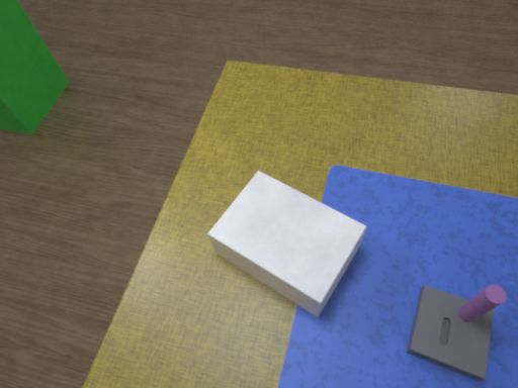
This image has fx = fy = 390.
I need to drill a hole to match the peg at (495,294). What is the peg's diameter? around 15 mm
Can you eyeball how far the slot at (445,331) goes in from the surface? around 5 mm
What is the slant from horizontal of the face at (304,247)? around 0°
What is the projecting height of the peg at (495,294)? around 60 mm
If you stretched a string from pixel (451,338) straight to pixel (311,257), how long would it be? around 142 mm
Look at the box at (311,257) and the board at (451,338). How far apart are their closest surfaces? around 71 mm
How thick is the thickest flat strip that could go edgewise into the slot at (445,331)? around 7 mm
